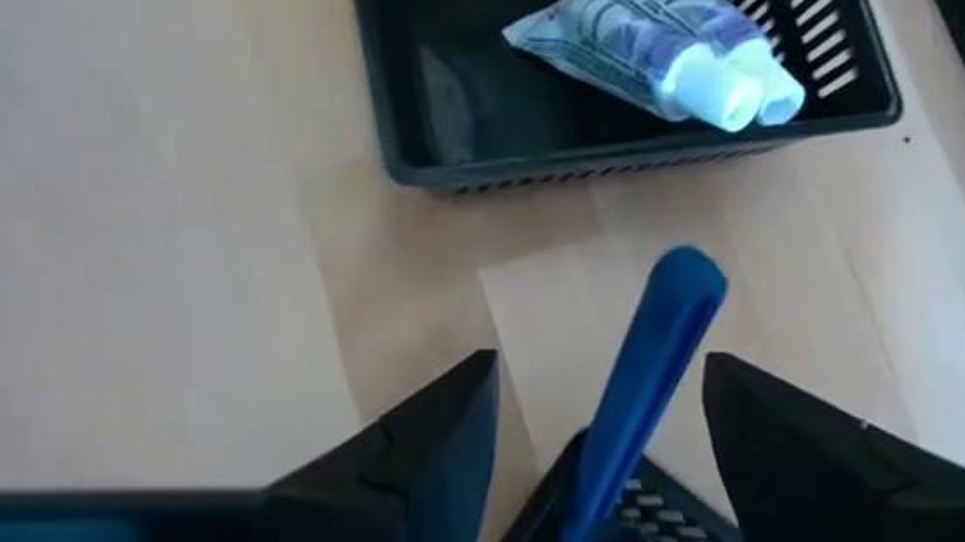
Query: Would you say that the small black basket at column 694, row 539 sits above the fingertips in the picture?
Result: No.
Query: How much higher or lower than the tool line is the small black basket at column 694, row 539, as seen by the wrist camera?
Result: Down by 7.1cm.
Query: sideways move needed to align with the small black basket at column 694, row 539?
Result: Right by 3.0cm.
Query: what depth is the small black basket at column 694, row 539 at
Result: 16.3cm.
